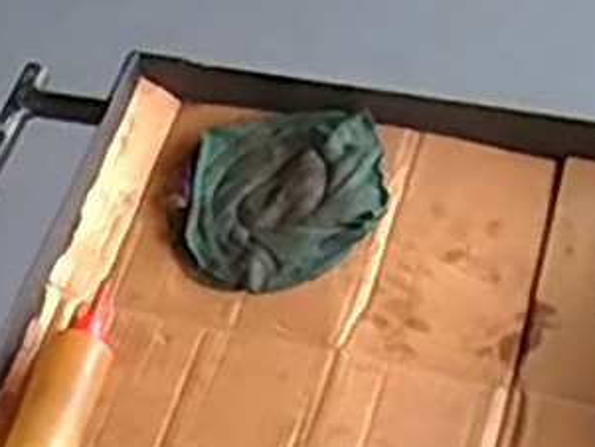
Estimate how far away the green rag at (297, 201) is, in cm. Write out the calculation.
Endpoints: (186, 200), (389, 200)
Physical size ≈ 14.5 cm
Size in the image = 389 − 186 = 203 px
Focal length ≈ 1240 px
Distance from the camera = focal length × physical size ÷ size in the image = 1240 × 14.5 ÷ 203 = 88.6 cm
